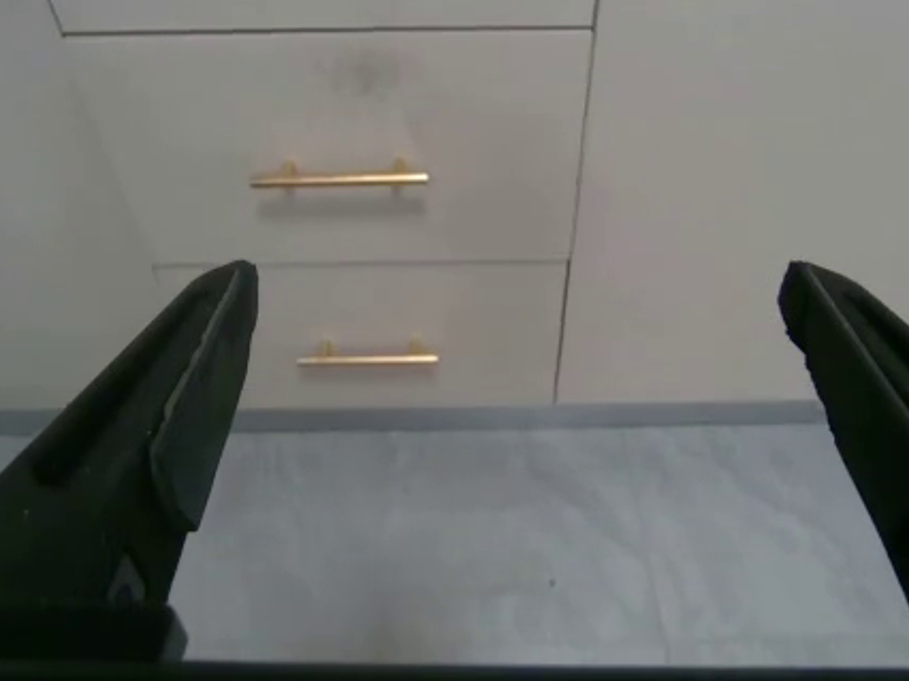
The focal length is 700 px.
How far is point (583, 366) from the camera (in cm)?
73.0
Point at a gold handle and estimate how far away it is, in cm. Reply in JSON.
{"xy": [289, 180], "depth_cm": 56.7}
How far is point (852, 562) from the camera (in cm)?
74.7
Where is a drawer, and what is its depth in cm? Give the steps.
Location: (216, 105)
Edges: (106, 150), (578, 144)
Size in the image = sqrt((578 - 106)**2 + (150 - 144)**2) = 472 px
Actual size ~ 38.0 cm
Distance from the camera = focal length * actual size / size in the image = 700 * 38.0 / 472 = 56.4 cm
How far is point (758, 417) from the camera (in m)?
0.868
